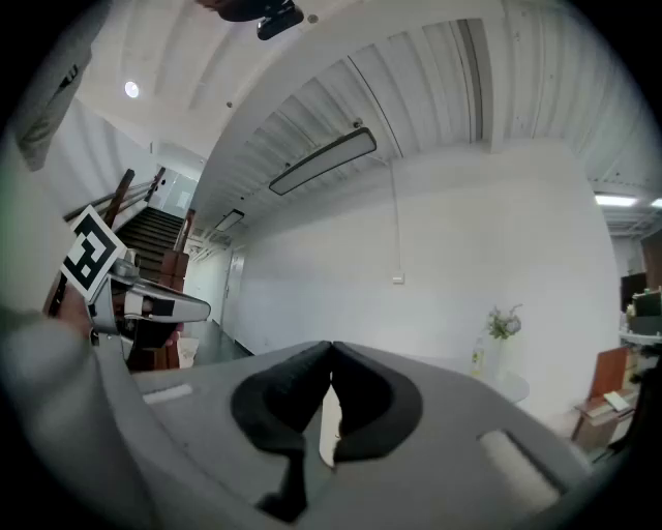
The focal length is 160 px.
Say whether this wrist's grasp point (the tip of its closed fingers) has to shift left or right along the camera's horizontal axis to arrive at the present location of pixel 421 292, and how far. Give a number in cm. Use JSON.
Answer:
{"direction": "right", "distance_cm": 68.2}

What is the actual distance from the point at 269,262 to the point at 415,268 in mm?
2082

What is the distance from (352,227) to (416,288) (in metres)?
0.864

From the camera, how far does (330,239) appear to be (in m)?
1.725

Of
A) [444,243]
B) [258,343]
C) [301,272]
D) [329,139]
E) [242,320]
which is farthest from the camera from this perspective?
[242,320]

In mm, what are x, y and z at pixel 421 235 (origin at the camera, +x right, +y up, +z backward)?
(731, 242, -1147)

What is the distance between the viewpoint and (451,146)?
3.536 feet

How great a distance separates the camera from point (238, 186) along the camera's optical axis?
203.6 centimetres

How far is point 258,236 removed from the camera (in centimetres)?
294.1

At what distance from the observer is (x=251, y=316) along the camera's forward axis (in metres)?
2.431

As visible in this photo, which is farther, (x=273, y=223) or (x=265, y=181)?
(x=273, y=223)

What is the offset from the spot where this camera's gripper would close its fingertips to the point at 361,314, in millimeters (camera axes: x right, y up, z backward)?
(274, -370, -1205)

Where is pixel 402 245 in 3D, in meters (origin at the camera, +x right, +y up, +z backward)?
(0.599, 0.163, -1.226)

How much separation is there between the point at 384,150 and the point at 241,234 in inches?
139.88

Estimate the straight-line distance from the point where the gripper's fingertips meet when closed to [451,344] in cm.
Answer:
121.8

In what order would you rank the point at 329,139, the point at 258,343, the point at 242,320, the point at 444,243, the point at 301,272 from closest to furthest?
1. the point at 444,243
2. the point at 329,139
3. the point at 301,272
4. the point at 258,343
5. the point at 242,320

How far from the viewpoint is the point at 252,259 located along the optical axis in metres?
2.846

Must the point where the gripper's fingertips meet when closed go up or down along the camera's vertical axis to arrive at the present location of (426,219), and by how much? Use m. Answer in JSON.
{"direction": "up", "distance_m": 0.426}

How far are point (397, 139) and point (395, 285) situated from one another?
54.32 inches

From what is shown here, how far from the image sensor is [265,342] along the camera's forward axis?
2050 millimetres

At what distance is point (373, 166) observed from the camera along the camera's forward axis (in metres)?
1.588

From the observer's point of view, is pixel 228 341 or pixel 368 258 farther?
pixel 228 341

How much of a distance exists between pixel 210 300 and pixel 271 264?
3.851 meters

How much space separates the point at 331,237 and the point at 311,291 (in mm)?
637

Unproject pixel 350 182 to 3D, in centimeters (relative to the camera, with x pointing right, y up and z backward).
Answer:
(23.4, 99.8, -175.0)

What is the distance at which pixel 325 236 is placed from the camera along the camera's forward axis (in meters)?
1.783
